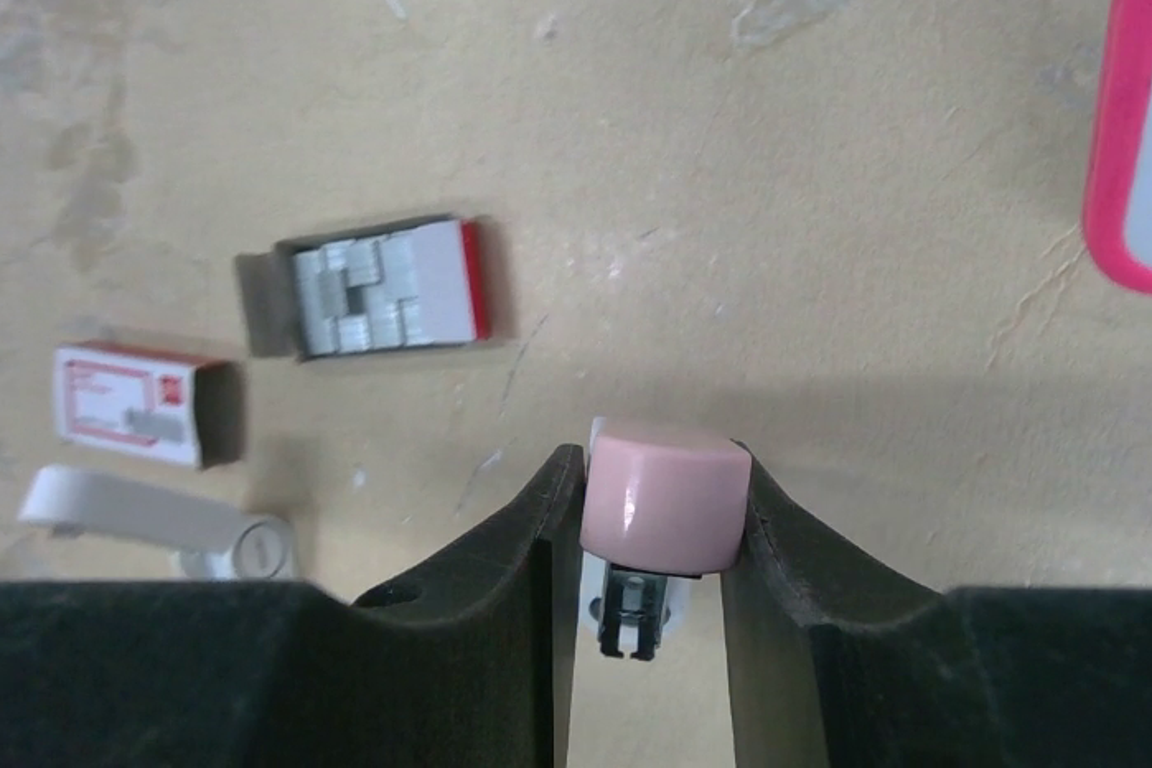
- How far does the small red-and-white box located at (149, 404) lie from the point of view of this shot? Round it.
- 25 cm
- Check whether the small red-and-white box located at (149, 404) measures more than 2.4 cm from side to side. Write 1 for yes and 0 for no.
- 1
